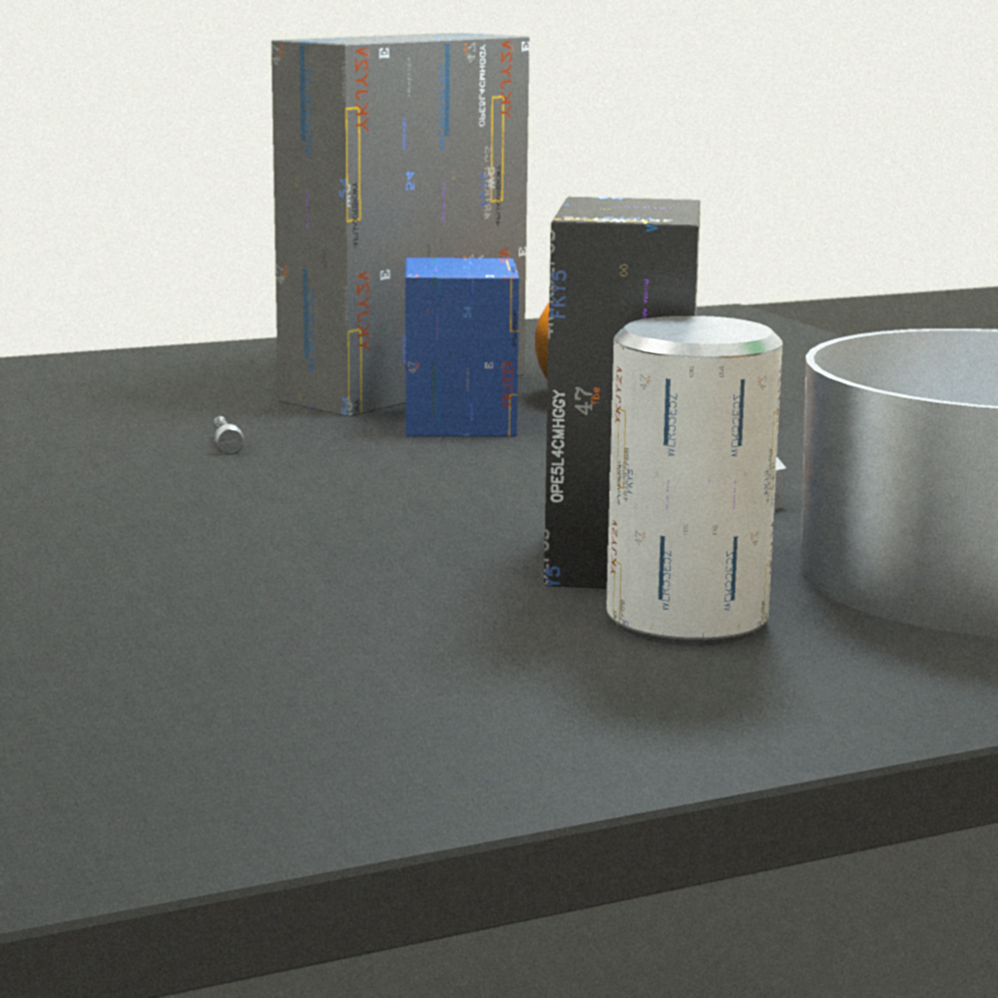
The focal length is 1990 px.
Operator: Measure the straight-line distance from the can at (693, 478) to the bolt at (228, 436). Measure in inches. Leave out the unit.
Robot: 14.8
Operator: open gripper how much for the box at (461, 347) (inches)? Leave out the unit.
Robot: 2.4
Operator: Width of the can greater than 6 inches?
Robot: No
Operator: Find the distance between the can and the camera. Measure in inches. Leave out the unit.
Robot: 30.3
Operator: For real, which is bigger: the box at (461, 347) or the can?
Robot: can
